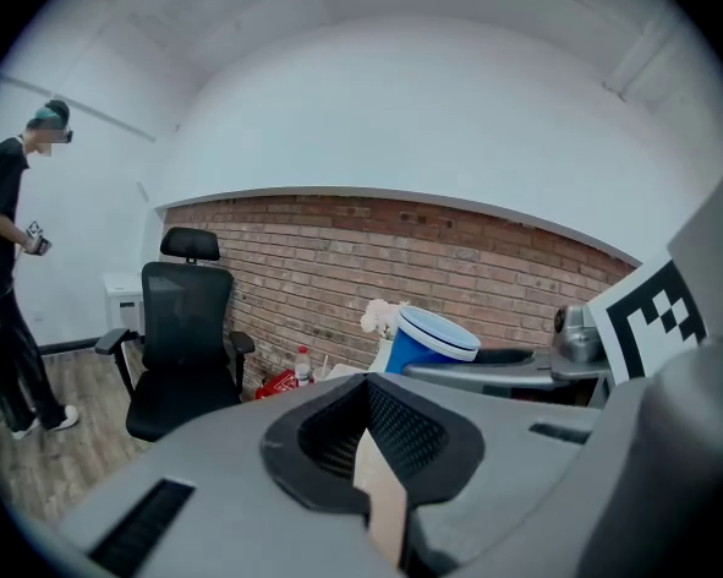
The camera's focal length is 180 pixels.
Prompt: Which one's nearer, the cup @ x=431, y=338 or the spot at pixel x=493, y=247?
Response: the cup @ x=431, y=338

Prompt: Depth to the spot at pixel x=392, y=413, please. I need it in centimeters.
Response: 7.8 centimetres

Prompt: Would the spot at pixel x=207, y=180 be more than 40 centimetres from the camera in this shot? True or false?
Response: true

